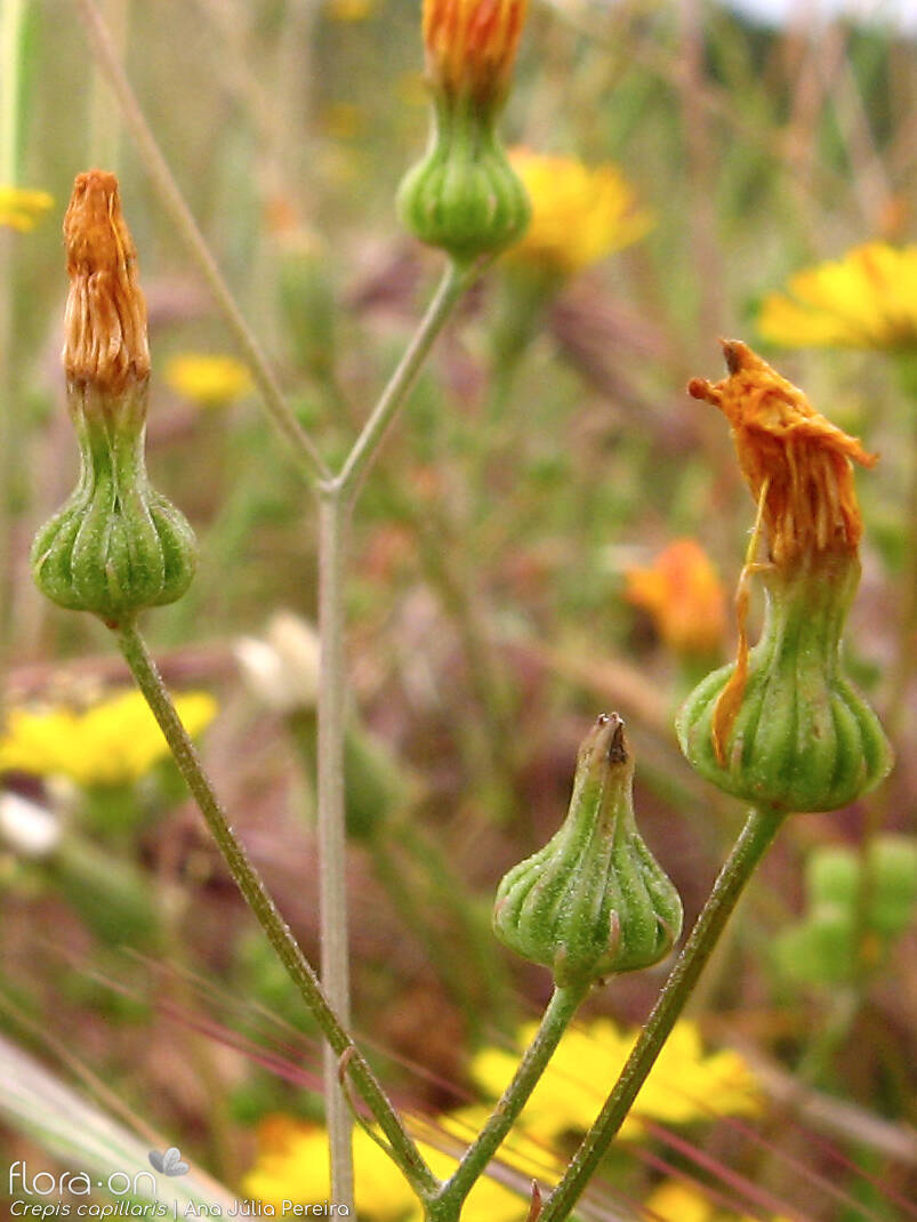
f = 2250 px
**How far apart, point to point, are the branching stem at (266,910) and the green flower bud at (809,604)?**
17 mm or so.

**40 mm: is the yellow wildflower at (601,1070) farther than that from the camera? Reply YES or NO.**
YES

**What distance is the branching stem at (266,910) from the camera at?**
63 mm.

